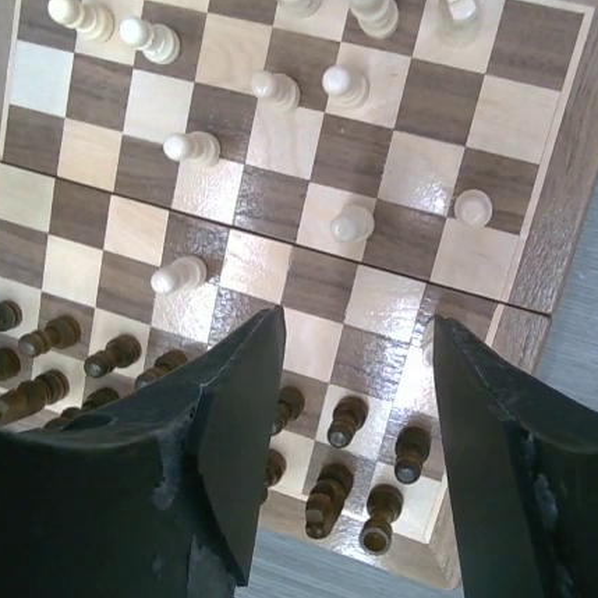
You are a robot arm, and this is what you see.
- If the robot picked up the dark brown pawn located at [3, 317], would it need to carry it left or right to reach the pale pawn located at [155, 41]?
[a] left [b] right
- [b]
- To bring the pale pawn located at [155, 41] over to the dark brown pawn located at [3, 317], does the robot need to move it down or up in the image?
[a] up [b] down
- [b]
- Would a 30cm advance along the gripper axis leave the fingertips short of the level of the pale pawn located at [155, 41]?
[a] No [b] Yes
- [a]
